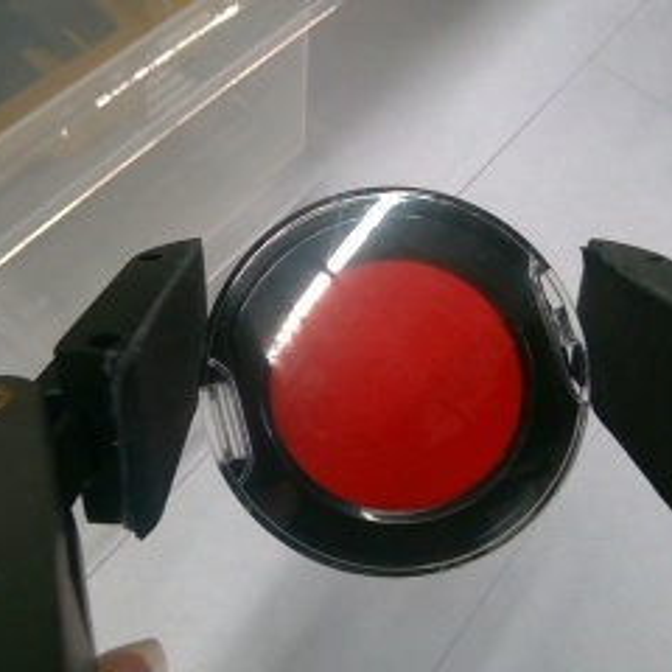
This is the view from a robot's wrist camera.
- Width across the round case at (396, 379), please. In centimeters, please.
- around 5.5 centimeters
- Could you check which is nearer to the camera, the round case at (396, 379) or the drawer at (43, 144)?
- the round case
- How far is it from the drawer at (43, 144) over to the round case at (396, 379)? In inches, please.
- around 3.3 inches
